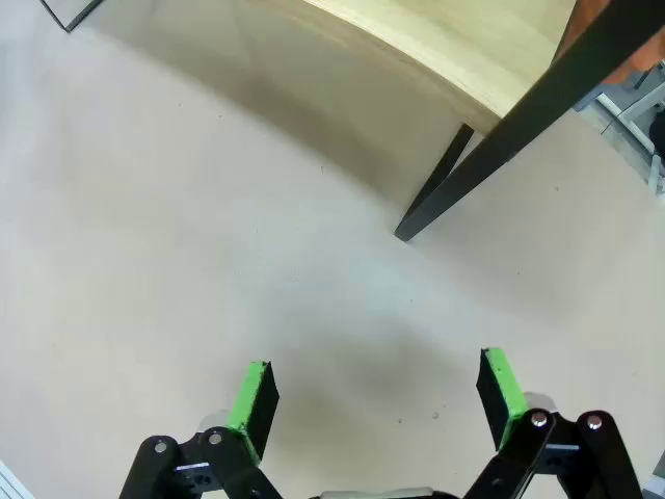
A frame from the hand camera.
What's the as-the-crow-flies distance from the surface at column 402, row 198 to the surface at column 40, row 102?
[A] 52.5 cm [B] 34.2 cm [C] 14.5 cm [D] 22.3 cm
[B]

Calculate the distance from the surface at column 407, row 258 to the surface at column 608, row 383.
[A] 34.9 cm [B] 61.1 cm [C] 19.9 cm
[C]

In this photo, does the surface at column 353, row 279 lie less than 12 cm from the point the shot was taken from?
[A] Yes [B] No
[B]

